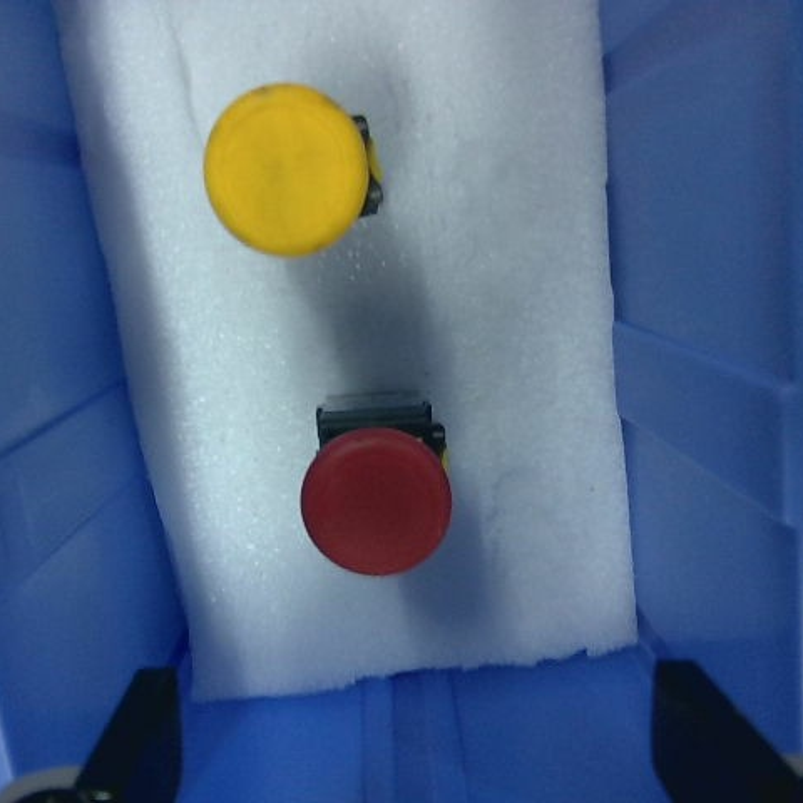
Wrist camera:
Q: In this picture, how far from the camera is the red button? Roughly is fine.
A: 8 inches.
